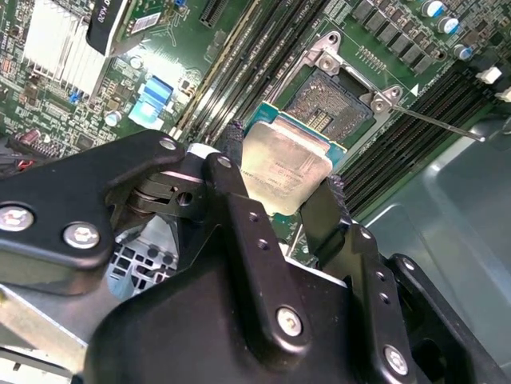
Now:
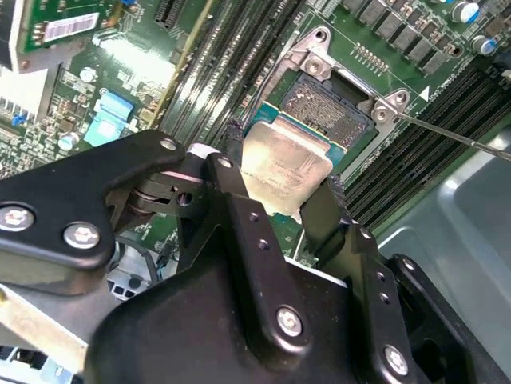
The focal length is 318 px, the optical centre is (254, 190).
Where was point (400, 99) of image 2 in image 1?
[394, 94]
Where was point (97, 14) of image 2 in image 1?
[160, 13]
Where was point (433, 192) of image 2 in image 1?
[419, 174]
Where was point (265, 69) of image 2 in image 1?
[286, 64]
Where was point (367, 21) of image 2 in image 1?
[371, 28]
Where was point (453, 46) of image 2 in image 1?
[438, 51]
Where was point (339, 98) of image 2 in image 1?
[345, 90]
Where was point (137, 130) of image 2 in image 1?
[173, 111]
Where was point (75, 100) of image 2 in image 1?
[122, 83]
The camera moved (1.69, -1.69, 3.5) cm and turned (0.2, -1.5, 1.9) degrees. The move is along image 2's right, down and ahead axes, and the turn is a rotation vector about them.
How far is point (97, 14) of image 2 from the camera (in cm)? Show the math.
Match in image 1: (160, 13)
Lens distortion: small
With the camera's turn undone = (160, 13) rotated by (-0.2, 1.5, -1.9) degrees = (163, 19)
Shift in x = 163 - 97 = 66 px
Pixels from centre = 163 - 254 = -91 px
Depth = (focal length * move right - pixels from centre * move ahead) / shift = (318 * 1.69 - (-91) * 3.5) / 66 = (537.42 - (-318.5)) / 66 = 855.92 / 66 = 13.0 cm
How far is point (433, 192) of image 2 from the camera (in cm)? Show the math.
Match in image 1: (419, 174)
Lens distortion: small
With the camera's turn undone = (419, 174) rotated by (-0.2, 1.5, -1.9) degrees = (429, 169)
Shift in y = 169 - 192 = -23 px
Pixels from centre = 169 - 190 = -21 px
Depth = (focal length * move down - pixels from centre * move ahead) / shift = (318 * (-1.69) - (-21) * 3.5) / (-23) = (-537.42 - (-73.5)) / (-23) = -463.92 / (-23) = 20.2 cm
